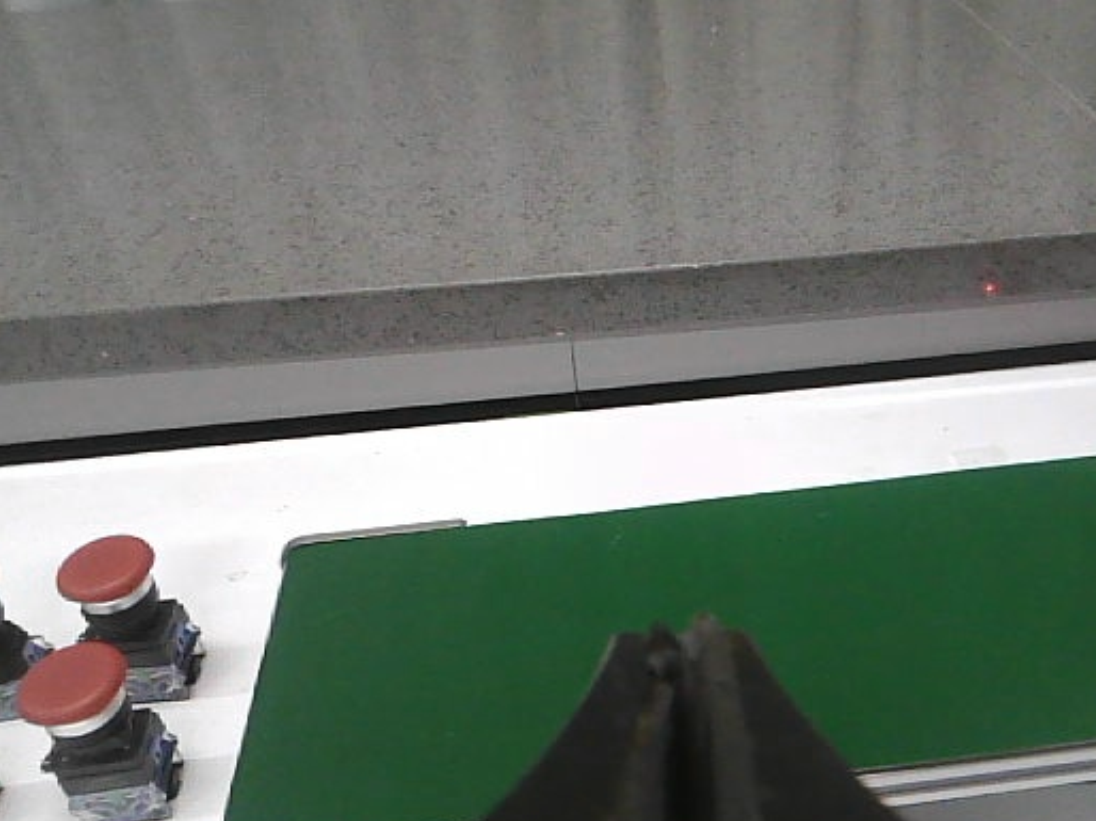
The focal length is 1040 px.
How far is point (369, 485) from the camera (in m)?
0.594
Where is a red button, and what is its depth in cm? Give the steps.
Location: (109, 566)
Opposite edges: (60, 569), (150, 569)
Span in the image = 150 − 60 = 90 px
Physical span ≈ 3.7 cm
Distance = focal length × physical span ÷ span in the image = 1040 × 3.7 ÷ 90 = 42.8 cm
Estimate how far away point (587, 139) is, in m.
0.738
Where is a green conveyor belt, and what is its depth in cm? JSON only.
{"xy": [1013, 608], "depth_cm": 41.1}
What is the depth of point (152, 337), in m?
0.578
